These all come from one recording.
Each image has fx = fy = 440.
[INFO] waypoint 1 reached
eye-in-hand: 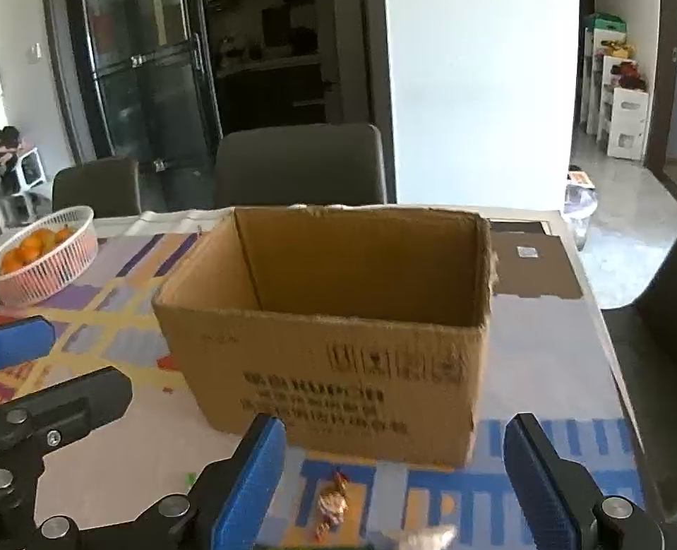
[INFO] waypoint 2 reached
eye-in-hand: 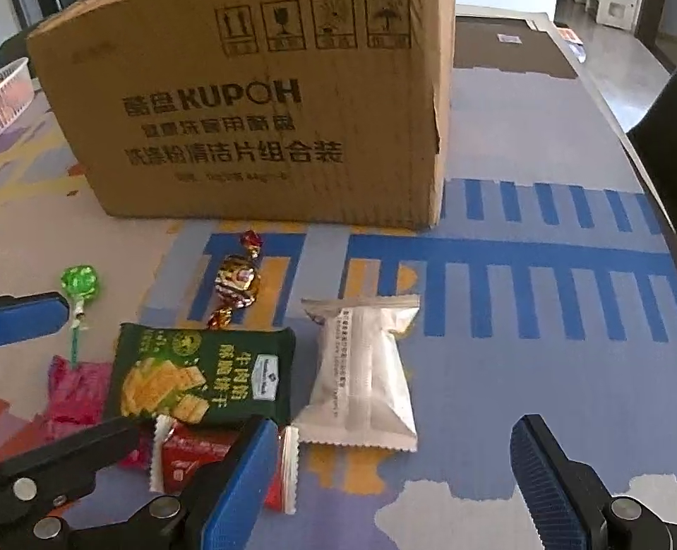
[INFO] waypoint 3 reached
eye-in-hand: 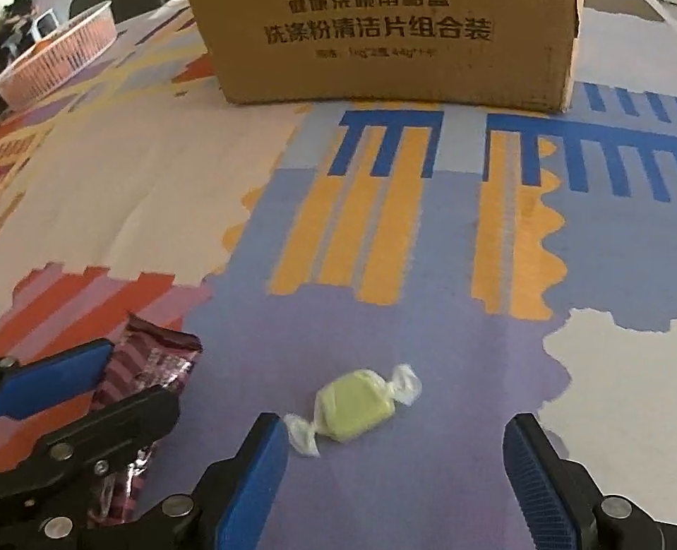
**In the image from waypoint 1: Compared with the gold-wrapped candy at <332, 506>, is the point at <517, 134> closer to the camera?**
No

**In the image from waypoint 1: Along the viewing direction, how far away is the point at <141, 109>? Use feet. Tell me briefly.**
Somewhere near 5.8 feet.

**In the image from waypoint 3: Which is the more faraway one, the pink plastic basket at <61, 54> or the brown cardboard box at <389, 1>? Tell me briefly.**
Looks like the pink plastic basket.

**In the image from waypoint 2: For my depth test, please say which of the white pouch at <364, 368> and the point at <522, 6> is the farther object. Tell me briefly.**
The point at <522, 6>, by depth.

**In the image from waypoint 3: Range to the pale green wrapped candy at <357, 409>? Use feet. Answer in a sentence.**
That's 0.5 feet.

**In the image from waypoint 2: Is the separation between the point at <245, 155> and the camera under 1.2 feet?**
Yes

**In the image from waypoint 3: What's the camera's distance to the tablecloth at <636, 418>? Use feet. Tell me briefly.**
Roughly 0.4 feet.

